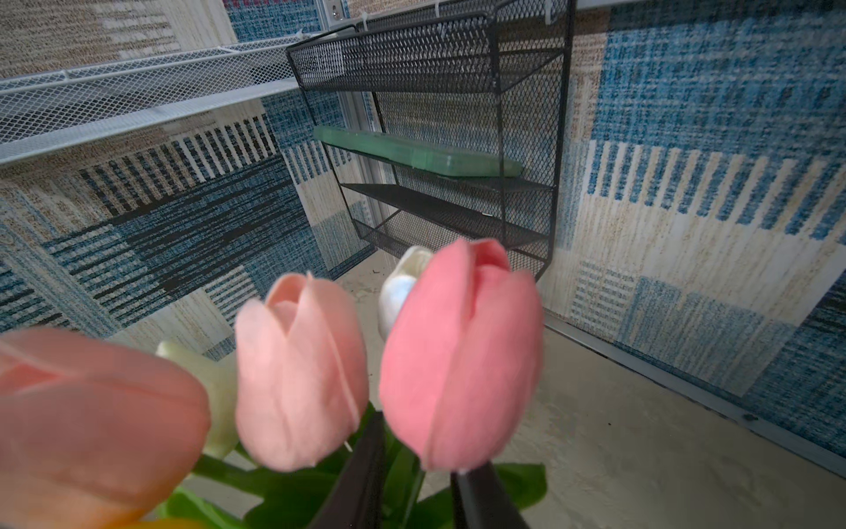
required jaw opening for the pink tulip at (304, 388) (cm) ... 3
